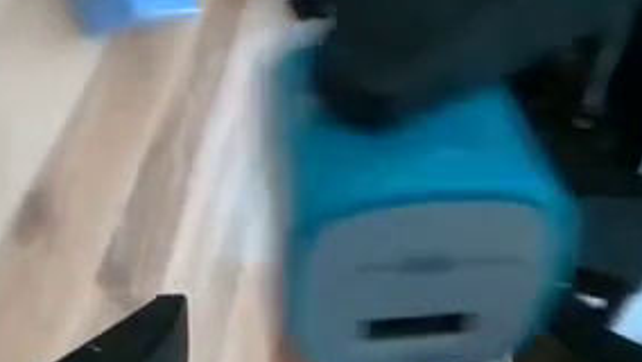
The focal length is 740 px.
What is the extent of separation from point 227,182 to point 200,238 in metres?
0.05

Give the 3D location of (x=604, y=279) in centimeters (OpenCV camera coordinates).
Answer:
(5.4, 1.9, 14.2)

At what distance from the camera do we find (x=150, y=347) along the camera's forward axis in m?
0.08

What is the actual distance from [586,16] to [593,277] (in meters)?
0.07

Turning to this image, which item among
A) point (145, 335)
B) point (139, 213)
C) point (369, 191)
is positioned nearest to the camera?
point (369, 191)

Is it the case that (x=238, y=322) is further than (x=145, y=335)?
Yes

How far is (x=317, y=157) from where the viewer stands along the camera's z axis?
0.07m

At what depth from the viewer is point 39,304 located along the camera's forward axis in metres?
0.25

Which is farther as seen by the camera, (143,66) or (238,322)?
(238,322)

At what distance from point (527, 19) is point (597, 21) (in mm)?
15

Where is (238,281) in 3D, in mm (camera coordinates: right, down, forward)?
(-43, 52, 376)

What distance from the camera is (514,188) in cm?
6.8

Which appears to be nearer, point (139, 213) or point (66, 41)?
point (66, 41)

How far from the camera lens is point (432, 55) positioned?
0.235ft

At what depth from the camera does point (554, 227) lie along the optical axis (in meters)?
0.07

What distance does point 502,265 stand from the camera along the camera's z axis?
0.244 ft

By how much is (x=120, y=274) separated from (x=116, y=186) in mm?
37

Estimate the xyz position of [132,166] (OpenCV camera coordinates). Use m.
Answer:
(-0.082, -0.006, 0.313)

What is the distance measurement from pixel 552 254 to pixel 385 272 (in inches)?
0.66

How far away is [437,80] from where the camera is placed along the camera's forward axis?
72 millimetres

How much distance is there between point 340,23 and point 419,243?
2.4 cm

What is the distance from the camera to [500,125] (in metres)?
0.07

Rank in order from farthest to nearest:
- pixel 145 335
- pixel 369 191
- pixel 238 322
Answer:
pixel 238 322 → pixel 145 335 → pixel 369 191
